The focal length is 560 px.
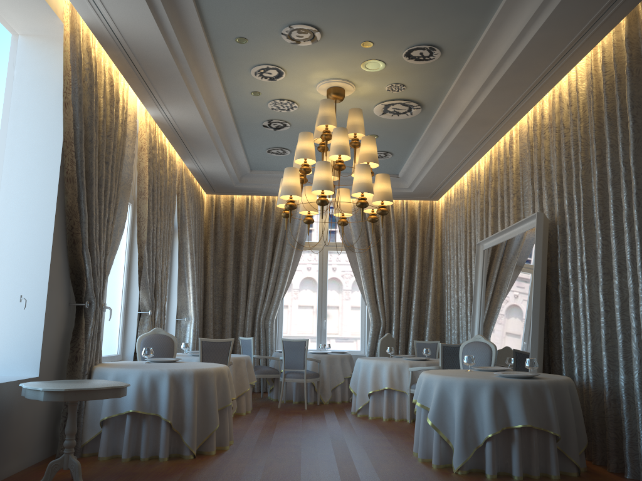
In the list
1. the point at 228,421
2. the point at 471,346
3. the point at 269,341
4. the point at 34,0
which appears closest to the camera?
the point at 34,0

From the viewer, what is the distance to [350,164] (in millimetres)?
10358

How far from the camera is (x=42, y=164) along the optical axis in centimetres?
530

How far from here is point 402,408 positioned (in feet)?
26.1

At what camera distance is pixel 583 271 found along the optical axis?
5.87m

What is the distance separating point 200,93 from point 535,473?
5.52m

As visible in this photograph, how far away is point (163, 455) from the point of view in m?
5.17

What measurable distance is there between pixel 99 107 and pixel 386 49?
10.4ft

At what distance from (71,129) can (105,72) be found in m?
1.13

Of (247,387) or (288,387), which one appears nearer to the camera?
(247,387)

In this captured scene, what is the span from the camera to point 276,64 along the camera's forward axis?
21.5ft

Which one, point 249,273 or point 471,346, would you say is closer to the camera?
point 471,346

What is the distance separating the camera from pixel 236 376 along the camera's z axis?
8162 millimetres

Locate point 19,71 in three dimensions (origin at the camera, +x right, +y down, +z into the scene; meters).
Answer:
(-2.95, -1.66, 5.44)

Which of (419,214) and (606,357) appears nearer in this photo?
(606,357)

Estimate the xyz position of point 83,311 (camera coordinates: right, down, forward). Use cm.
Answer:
(-241, 72, 562)

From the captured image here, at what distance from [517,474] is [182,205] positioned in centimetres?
720

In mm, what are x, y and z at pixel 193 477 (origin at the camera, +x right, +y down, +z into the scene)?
(-1059, 1970, 4616)

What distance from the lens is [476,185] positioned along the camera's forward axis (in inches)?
378

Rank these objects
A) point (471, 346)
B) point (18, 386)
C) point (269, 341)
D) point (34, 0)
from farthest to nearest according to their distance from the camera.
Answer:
point (269, 341) > point (471, 346) > point (34, 0) > point (18, 386)

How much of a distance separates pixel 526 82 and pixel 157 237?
5332 mm

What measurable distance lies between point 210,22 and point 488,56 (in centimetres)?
301

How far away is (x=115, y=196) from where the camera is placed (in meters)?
6.37
